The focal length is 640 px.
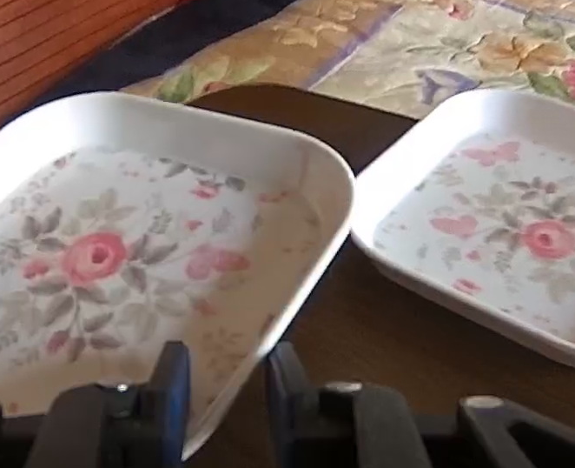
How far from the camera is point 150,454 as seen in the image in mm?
91

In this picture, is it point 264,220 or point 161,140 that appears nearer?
point 264,220

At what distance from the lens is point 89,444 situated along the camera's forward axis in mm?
75

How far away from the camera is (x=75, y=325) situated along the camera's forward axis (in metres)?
0.17

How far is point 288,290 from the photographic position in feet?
0.55

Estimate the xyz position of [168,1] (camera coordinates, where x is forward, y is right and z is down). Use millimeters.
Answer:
(977, -191, -378)

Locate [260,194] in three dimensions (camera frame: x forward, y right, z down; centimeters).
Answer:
(19.6, -0.8, -1.2)

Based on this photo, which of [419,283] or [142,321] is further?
[419,283]

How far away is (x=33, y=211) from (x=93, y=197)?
0.070 feet

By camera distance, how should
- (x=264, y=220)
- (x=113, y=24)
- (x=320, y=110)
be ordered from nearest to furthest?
(x=264, y=220) < (x=320, y=110) < (x=113, y=24)

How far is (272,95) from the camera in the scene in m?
0.38

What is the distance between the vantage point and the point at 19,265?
0.18 metres

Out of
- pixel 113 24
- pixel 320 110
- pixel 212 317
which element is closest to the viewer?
pixel 212 317

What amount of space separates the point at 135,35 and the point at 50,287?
783 mm

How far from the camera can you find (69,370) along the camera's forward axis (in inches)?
6.12

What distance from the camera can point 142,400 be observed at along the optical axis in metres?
0.10

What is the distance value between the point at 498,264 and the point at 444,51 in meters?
0.75

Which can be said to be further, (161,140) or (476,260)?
(476,260)

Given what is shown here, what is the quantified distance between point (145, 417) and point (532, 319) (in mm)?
170

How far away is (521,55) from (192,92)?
20.32 inches

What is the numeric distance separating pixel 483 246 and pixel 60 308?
0.549ft

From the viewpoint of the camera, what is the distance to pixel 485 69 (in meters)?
0.89

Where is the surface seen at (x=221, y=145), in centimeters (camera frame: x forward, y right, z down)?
(20.3, -2.1, -2.8)
